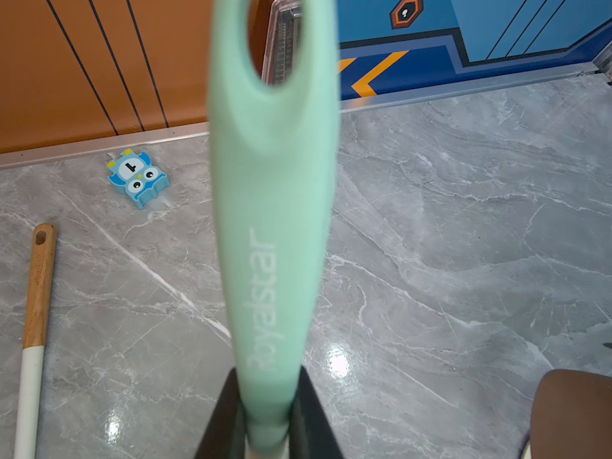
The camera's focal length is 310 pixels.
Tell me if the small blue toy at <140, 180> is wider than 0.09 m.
No
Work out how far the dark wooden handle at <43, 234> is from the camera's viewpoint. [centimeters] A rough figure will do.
Somewhere near 35 cm.
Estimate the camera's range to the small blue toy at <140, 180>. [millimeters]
I'd say 380 mm.
